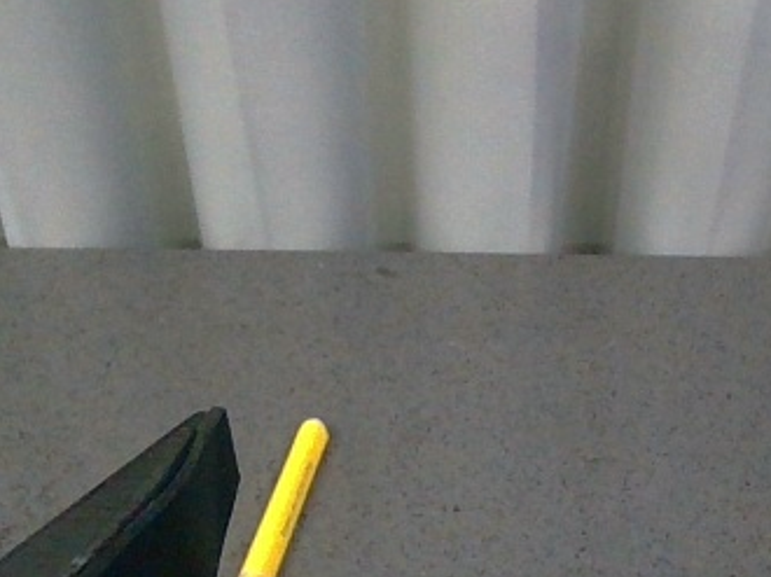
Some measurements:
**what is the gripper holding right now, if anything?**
it doesn't look like it's holding anything.

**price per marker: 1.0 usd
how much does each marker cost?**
each marker costs 1.0 usd.

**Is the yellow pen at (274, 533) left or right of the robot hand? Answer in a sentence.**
To grasp the yellow pen at (274, 533), the jaws have to slide left.

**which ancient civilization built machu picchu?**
the inca

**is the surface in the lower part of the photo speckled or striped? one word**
speckled

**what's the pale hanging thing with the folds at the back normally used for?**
covering a window or dividing a space

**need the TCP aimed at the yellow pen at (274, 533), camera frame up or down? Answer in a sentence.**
In my own camera frame, to point at the yellow pen at (274, 533) I have to go down.

